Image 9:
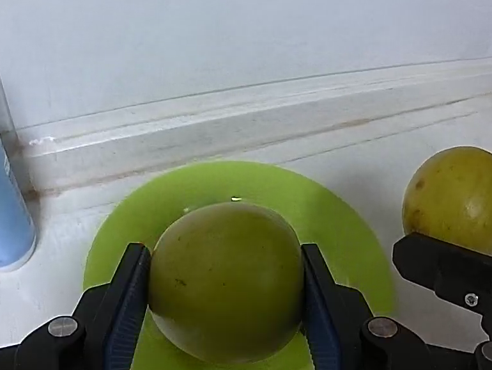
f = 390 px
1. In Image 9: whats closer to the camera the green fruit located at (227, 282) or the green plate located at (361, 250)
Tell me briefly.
The green fruit sits closer.
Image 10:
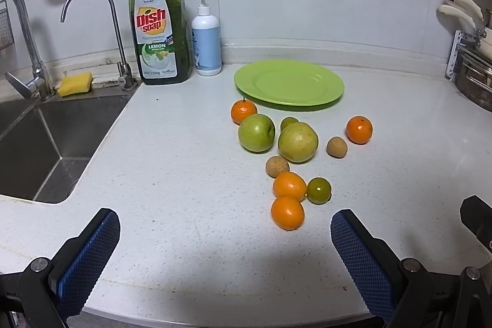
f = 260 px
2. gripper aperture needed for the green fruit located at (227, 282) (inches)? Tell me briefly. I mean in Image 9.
1.7 inches or so.
